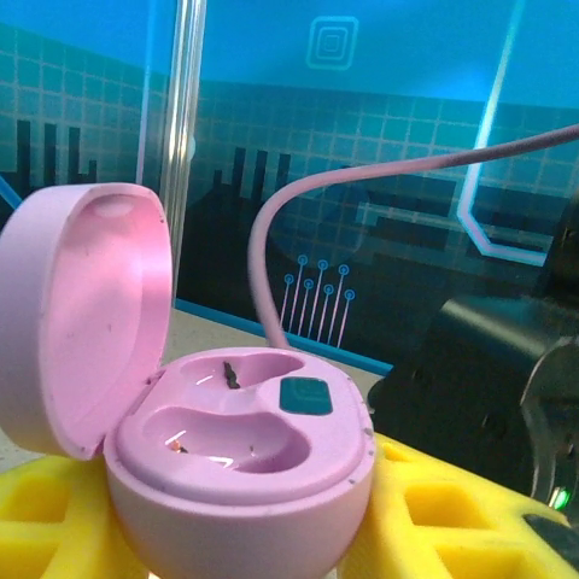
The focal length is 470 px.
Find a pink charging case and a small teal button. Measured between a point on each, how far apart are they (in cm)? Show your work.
Pink charging case: at (238, 451), depth ≈ 7.1 cm
Small teal button: at (302, 395), depth ≈ 7.8 cm
Gap in the image plane ≈ 1.3 cm
Depth gap = 7.8 - 7.1 = 0.7 cm
Total distance = √(gap in the image plane² + depth gap²) = √(1.3² + 0.7²) = 1.5 cm
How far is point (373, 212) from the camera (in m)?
0.743
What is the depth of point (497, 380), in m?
0.125
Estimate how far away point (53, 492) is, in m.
0.067
